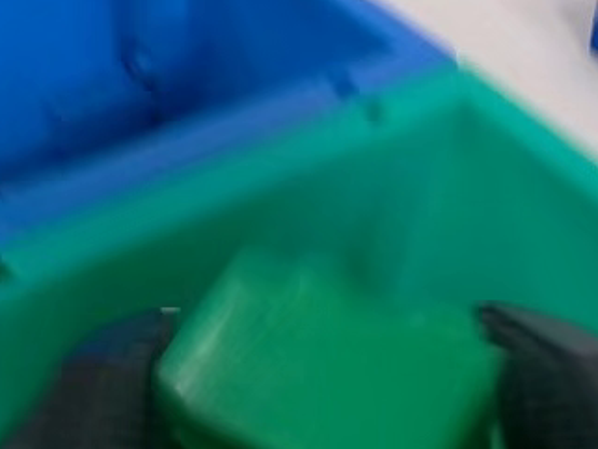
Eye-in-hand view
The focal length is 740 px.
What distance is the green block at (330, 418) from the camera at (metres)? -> roughly 0.08 metres
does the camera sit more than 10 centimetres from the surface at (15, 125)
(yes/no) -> yes
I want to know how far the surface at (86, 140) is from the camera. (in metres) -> roughly 0.25 metres
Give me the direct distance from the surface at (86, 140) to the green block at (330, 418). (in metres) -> roughly 0.19 metres
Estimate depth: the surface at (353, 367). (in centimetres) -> roughly 9 centimetres
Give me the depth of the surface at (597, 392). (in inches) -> roughly 3 inches
